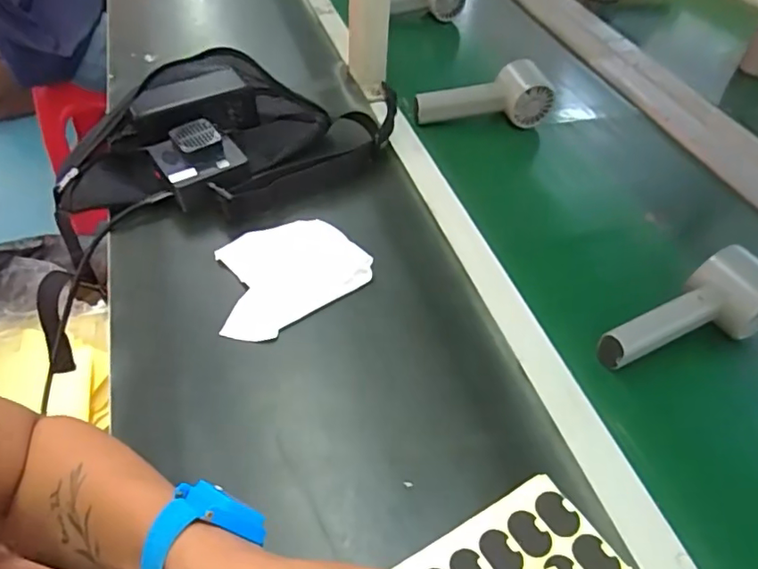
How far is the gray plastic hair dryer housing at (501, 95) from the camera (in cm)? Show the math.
Edge pixels: (415, 96), (554, 95)
Actual size: about 16.4 cm
Size in pixels = sqrt((554 - 415)^2 + (96 - 95)^2) = 139 px
Focal length: about 550 px
Distance from the camera = focal length * actual size / size in pixels = 550 * 16.4 / 139 = 64.9 cm
